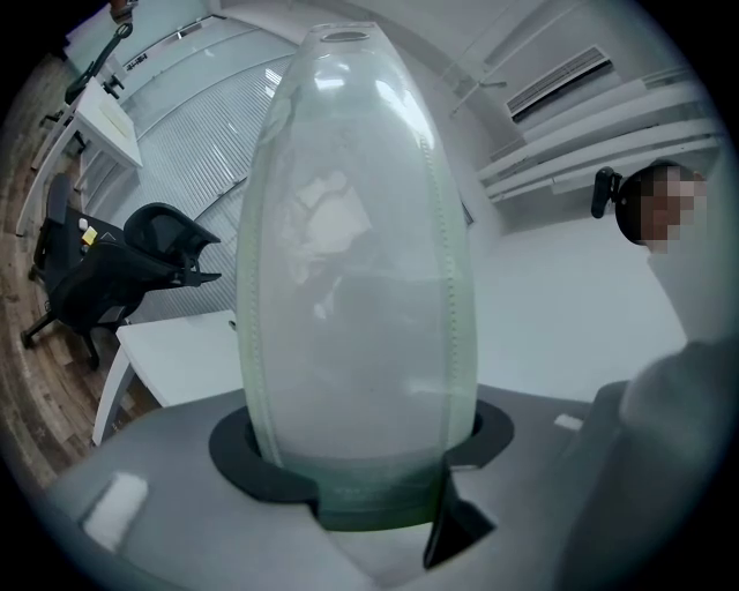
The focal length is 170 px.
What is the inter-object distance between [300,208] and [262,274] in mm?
32

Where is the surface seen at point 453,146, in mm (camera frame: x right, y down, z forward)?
(725, -1250, 1123)

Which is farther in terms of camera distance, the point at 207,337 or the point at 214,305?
the point at 214,305

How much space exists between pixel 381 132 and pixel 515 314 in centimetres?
99.9

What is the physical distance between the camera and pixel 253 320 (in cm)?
6.3

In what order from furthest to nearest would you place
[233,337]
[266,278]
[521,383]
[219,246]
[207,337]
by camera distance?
[219,246], [233,337], [521,383], [207,337], [266,278]

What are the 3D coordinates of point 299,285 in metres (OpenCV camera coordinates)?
(-0.026, -0.003, 0.065)

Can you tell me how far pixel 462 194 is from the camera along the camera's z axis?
1155mm

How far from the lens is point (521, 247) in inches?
40.66

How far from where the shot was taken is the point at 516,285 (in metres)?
0.84

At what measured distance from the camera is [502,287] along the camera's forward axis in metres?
0.90

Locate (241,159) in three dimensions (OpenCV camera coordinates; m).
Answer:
(-0.692, -0.740, 0.695)

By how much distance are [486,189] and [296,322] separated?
182.6 cm

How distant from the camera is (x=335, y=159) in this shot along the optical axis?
0.07 metres

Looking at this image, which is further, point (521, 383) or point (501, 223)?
point (501, 223)

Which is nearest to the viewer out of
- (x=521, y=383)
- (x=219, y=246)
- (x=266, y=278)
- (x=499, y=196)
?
(x=266, y=278)

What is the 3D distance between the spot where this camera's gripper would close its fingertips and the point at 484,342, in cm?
85.4

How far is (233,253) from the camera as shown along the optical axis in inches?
29.26

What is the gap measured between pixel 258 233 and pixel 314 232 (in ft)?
0.09

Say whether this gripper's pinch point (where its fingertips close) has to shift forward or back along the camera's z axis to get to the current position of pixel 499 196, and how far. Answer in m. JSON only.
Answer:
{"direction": "forward", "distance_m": 1.059}

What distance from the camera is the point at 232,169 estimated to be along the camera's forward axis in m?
0.69

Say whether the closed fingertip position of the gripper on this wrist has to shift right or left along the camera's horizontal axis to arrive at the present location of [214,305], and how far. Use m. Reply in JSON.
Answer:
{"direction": "left", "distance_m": 0.786}

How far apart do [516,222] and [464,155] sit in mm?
797

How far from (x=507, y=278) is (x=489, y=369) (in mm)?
637

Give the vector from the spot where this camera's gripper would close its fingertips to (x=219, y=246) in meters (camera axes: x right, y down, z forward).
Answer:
(-0.755, -0.294, 0.605)

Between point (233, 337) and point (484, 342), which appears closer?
point (233, 337)

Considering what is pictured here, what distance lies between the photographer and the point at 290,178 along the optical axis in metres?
0.07
